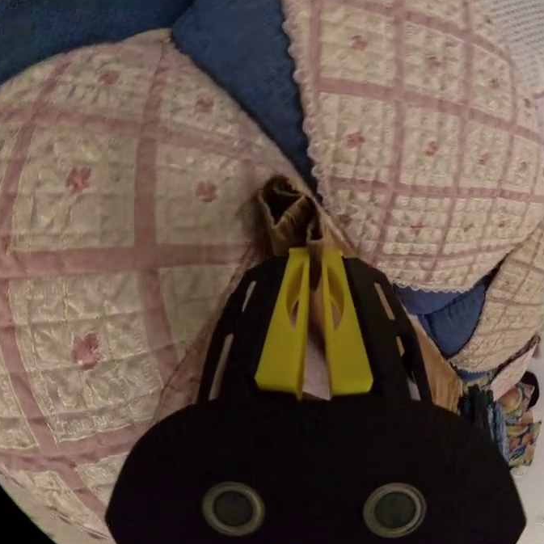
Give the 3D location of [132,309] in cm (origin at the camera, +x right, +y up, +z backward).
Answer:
(-24.1, -6.8, -36.0)

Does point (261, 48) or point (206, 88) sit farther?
point (206, 88)

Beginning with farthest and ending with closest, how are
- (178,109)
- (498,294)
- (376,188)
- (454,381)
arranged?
1. (454,381)
2. (498,294)
3. (376,188)
4. (178,109)

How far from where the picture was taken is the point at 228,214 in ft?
1.76

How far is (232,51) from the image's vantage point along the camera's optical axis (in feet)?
1.46

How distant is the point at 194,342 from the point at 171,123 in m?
0.50

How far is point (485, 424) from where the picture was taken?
1.08 m

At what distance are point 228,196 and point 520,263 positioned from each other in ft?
5.41

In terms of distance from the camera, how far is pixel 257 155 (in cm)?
63.6

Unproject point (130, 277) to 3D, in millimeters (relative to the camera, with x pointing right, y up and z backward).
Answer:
(-251, -15, -369)

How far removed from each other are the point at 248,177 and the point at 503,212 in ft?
3.55

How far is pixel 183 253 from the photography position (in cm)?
44.5

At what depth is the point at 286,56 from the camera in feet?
1.39

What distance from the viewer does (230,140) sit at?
579 mm

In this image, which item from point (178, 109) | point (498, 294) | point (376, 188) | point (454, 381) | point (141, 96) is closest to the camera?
point (141, 96)

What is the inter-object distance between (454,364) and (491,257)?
3.688 feet

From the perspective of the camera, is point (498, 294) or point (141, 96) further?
point (498, 294)

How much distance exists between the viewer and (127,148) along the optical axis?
38.9 cm

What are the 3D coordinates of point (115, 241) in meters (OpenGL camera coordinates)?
(-0.281, 0.046, -0.361)

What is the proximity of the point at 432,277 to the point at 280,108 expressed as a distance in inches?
36.02

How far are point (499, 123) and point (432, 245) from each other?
1.881 feet

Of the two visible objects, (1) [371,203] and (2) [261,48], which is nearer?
(2) [261,48]

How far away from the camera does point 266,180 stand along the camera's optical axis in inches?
25.30
